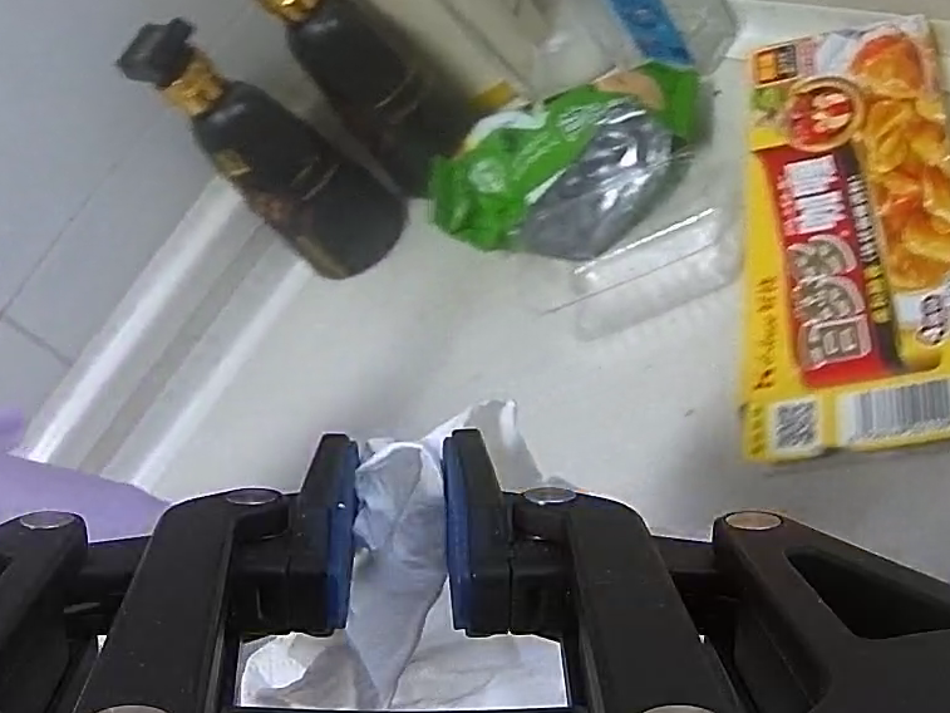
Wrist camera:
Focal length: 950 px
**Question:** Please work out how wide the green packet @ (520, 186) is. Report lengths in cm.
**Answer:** 6.3 centimetres.

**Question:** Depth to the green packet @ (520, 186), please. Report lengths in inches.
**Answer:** 14.7 inches.

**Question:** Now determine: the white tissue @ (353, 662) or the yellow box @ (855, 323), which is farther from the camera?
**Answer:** The yellow box.

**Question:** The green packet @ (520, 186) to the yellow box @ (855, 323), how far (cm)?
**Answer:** 15.4 centimetres.

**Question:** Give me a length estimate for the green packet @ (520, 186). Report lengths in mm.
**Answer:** 114 millimetres.

